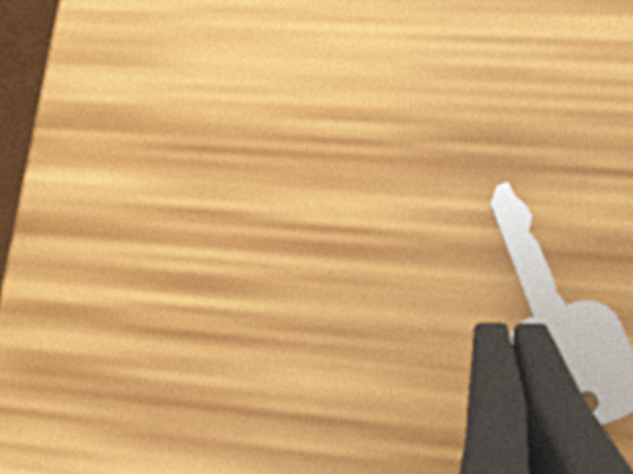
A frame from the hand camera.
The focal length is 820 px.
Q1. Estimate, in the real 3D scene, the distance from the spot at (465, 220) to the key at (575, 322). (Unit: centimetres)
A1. Approximately 3 cm.

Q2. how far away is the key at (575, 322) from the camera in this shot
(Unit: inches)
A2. Approximately 6 in.

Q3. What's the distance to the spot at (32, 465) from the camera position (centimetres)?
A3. Approximately 17 cm.

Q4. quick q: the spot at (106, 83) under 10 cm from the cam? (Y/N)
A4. N.

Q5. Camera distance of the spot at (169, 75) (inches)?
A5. Approximately 7 in.

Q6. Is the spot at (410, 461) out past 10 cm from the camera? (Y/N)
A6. Y.

